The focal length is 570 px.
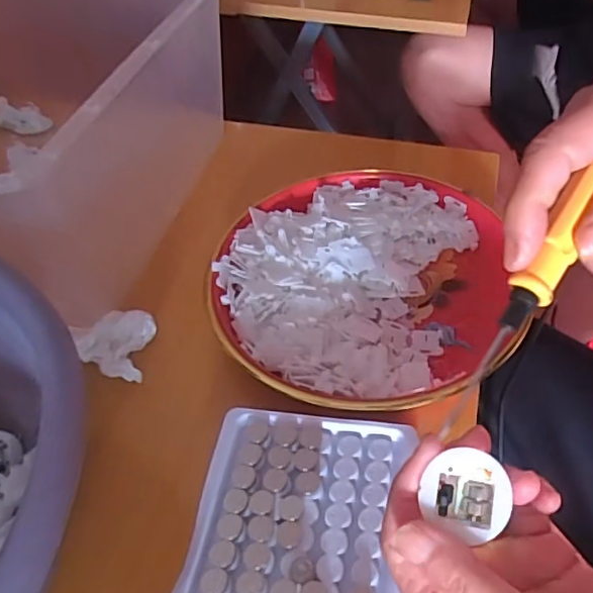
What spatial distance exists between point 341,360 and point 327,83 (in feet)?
3.745

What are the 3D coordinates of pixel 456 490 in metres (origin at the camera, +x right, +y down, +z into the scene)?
(0.060, 0.071, 0.201)

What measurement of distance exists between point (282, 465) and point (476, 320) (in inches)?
6.92

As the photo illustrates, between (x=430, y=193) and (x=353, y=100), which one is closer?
(x=430, y=193)

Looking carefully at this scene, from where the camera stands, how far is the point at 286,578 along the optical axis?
247mm

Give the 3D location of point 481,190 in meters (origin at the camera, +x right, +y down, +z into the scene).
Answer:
(0.183, -0.103, 0.533)

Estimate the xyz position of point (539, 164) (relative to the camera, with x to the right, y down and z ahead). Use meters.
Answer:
(0.083, -0.045, 0.183)

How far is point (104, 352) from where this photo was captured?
389mm

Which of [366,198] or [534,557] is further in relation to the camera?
[366,198]

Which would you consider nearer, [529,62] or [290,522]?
[290,522]

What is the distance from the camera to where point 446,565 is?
185 mm

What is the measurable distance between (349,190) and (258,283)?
12.0 centimetres

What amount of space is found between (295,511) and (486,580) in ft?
0.354

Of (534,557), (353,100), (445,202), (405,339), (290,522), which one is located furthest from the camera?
(353,100)

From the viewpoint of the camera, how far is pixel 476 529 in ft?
0.635

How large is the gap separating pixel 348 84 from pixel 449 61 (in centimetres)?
59.1

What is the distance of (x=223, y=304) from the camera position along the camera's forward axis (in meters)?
0.394

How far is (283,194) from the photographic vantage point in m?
0.456

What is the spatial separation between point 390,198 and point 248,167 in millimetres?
154

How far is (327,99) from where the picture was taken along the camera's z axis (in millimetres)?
1415

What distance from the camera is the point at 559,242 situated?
0.188 meters

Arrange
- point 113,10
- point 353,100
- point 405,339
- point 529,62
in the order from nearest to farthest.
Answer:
point 405,339 < point 113,10 < point 529,62 < point 353,100

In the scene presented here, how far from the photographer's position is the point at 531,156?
0.185 m
